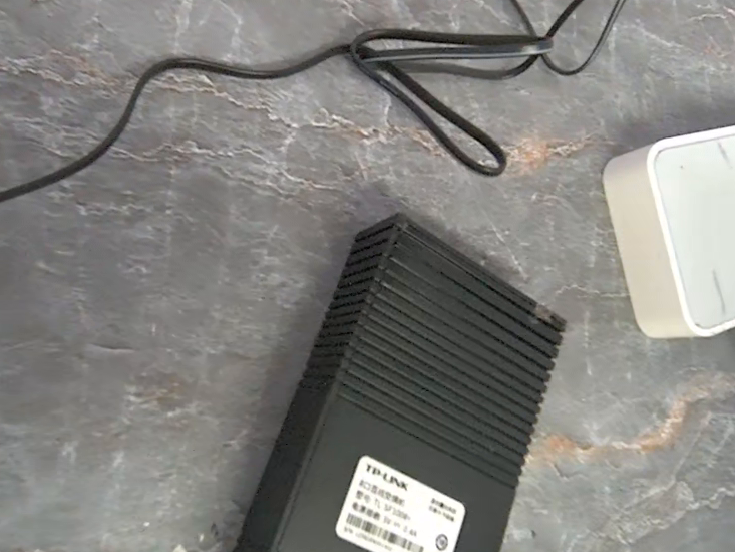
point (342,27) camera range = 22.1 cm
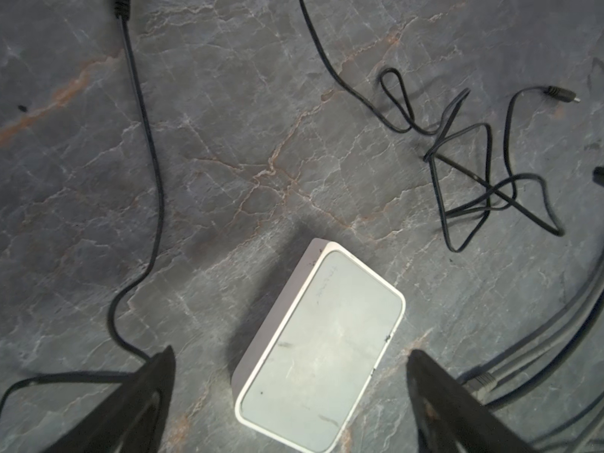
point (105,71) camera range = 12.2 cm
